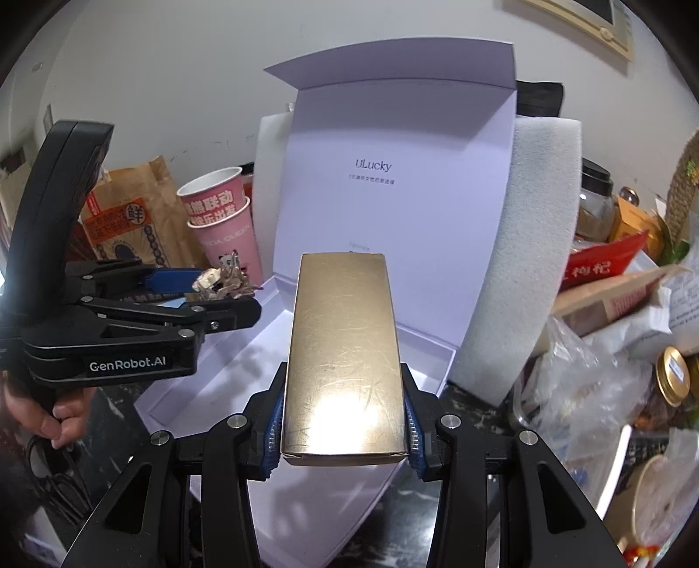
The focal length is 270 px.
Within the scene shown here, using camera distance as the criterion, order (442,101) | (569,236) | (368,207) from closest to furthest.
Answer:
(569,236), (442,101), (368,207)

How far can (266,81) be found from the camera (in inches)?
14.69

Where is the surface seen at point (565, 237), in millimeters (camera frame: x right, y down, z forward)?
(147, -40, 131)

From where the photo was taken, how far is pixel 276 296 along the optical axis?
0.325m

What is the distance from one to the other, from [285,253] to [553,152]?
0.275 m

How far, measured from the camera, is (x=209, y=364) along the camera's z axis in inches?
10.49

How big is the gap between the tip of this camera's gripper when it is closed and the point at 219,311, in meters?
0.075

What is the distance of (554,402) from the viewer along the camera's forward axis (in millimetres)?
132

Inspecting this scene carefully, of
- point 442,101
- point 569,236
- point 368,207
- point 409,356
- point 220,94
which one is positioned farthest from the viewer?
point 220,94

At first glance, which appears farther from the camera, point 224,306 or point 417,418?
point 224,306

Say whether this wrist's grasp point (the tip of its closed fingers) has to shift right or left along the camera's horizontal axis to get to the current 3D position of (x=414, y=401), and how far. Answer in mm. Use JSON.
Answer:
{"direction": "right", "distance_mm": 23}

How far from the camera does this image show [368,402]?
8.8 centimetres

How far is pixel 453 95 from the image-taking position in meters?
0.155

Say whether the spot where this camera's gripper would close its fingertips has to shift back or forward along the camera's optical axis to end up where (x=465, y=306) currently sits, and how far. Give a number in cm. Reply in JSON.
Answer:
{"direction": "forward", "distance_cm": 6.9}

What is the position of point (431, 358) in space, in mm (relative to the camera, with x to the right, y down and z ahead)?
(80, 55, 234)

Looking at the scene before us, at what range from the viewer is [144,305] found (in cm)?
10.4

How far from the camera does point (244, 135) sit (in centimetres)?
46.7

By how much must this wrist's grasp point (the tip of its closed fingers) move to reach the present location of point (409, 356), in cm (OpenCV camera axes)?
(6.2, 2.1, 12.4)

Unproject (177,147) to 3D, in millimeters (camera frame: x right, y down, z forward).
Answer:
(-455, -409, 544)

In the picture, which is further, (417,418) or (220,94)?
(220,94)

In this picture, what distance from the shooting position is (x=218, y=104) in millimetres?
430

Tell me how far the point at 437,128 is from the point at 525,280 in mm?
134

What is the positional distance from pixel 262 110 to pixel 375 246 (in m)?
0.420

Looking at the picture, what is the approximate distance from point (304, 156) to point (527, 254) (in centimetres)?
22.6

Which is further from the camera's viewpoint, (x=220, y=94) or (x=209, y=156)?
(x=209, y=156)

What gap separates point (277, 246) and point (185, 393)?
0.654 ft

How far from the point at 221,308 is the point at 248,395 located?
159mm
